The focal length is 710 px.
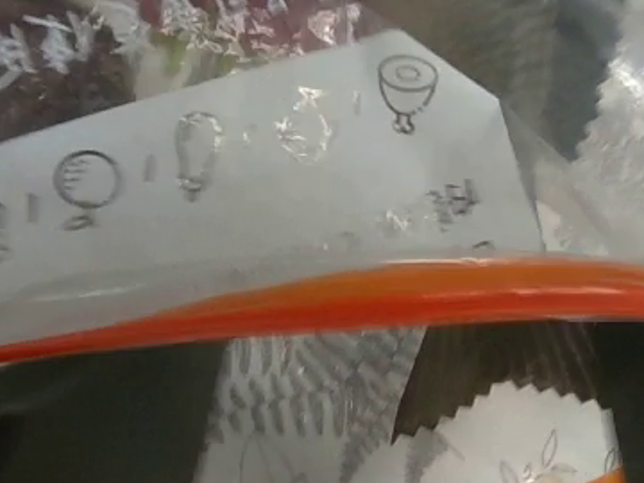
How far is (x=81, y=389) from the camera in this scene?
0.301ft

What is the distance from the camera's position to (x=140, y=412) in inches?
4.33

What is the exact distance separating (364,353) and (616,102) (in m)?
0.107

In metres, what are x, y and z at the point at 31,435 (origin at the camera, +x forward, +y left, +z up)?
(0.081, 0.031, -0.021)

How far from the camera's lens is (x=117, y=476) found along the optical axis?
10.3cm

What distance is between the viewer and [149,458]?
0.114m

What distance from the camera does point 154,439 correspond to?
116 millimetres

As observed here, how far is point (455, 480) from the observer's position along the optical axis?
19.5 cm

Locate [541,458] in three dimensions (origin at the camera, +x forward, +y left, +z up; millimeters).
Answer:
(199, -63, -62)

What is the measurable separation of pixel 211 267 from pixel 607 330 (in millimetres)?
78

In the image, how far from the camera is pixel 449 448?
0.195 m

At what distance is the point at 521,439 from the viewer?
0.649ft

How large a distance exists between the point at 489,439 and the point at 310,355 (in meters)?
0.056

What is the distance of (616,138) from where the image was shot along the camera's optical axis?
0.203m

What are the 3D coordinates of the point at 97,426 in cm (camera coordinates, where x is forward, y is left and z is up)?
(9.7, 2.9, -2.4)
